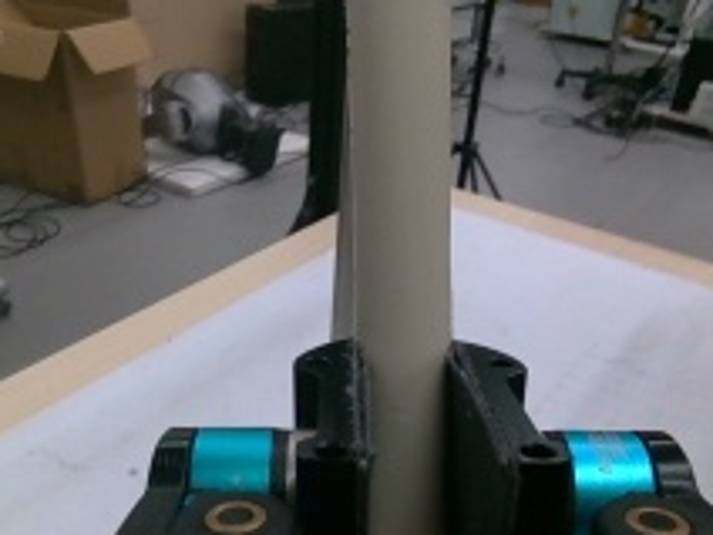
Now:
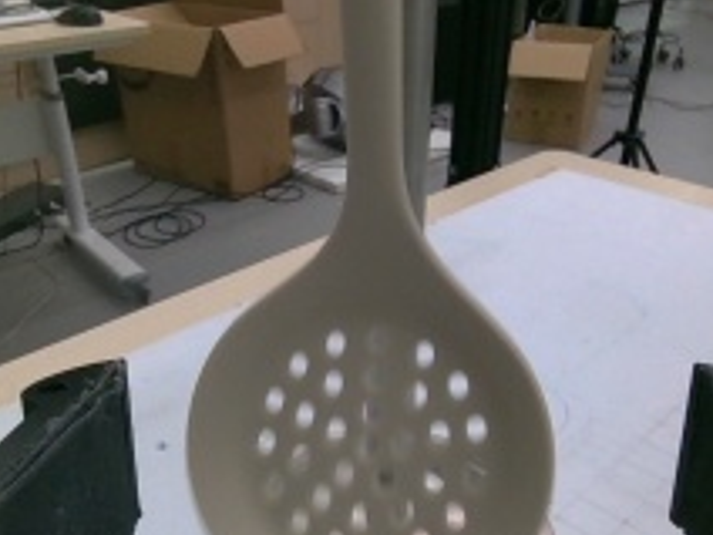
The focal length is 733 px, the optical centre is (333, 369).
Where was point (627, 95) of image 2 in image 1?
[457, 100]
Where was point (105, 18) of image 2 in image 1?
out of view
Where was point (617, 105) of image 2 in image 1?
[449, 110]
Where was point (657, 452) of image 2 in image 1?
hidden
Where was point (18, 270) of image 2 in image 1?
out of view
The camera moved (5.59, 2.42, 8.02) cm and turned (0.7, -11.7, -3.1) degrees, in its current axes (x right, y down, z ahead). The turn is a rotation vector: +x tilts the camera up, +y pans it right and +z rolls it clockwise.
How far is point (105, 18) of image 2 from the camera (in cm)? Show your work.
In image 1: out of view, so can't triangulate
Depth: about 155.8 cm
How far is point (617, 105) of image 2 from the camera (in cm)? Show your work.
In image 1: (449, 110)
Lens distortion: small
Corrected for the turn = (449, 110) rotated by (-0.7, 11.7, 3.1) degrees = (624, 117)
Disparity in y = 117 - 105 = 12 px
Pixels from centre = 117 - 369 = -252 px
Depth = (focal length * move down - pixels from centre * move ahead) / disparity = (733 * 2.42 - (-252) * 8.02) / 12 = (1773.86 - (-2021.04)) / 12 = 3794.9 / 12 = 316.2 cm
